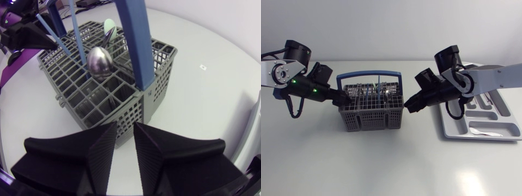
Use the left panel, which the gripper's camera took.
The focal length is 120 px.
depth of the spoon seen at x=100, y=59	12 centimetres
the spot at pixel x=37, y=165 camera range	3 centimetres
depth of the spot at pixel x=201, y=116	22 centimetres
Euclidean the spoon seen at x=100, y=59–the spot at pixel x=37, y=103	28 centimetres
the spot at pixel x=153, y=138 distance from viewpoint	6 centimetres
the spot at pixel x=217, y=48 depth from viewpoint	32 centimetres
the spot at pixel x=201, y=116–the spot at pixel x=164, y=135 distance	20 centimetres
